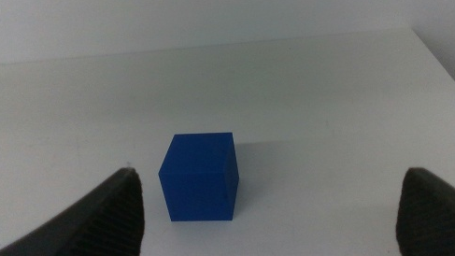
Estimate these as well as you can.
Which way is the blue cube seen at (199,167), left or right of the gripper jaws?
left
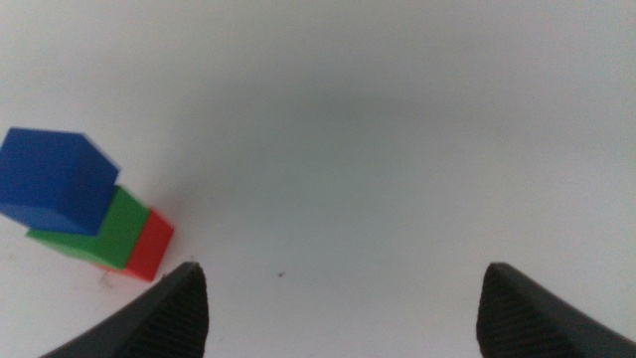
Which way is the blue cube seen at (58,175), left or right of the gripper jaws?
left
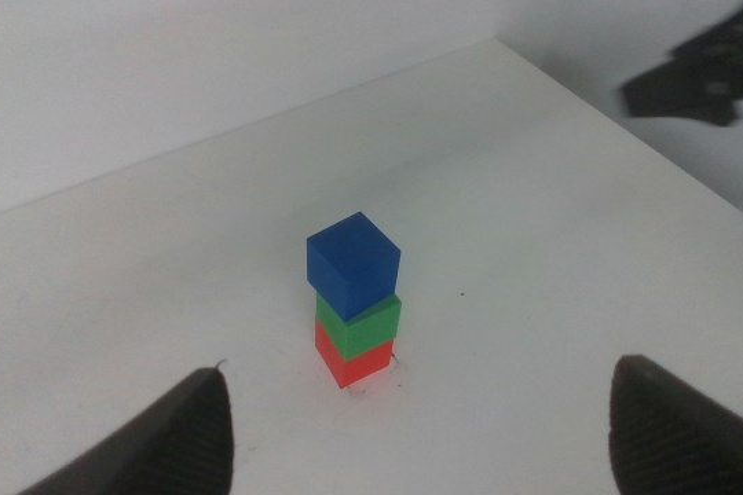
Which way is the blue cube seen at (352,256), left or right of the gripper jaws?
left
